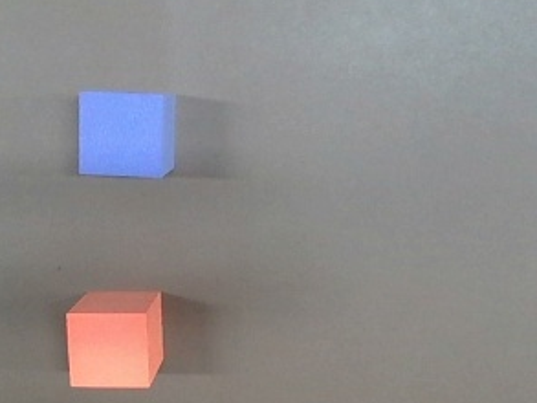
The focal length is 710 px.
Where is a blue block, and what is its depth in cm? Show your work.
Pixel: (125, 127)
Edge pixels: (127, 94), (127, 176)
Apparent size = 176 - 94 = 82 px
Actual size: about 5.9 cm
Distance from the camera = focal length * actual size / apparent size = 710 * 5.9 / 82 = 51.1 cm
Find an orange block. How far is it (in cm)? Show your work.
Pixel: (114, 325)
Edge pixels: (114, 292), (114, 387)
Apparent size = 387 - 292 = 95 px
Actual size: about 7.5 cm
Distance from the camera = focal length * actual size / apparent size = 710 * 7.5 / 95 = 56.1 cm
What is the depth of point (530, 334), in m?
0.59
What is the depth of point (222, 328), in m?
0.60
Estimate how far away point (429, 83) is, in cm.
55.3
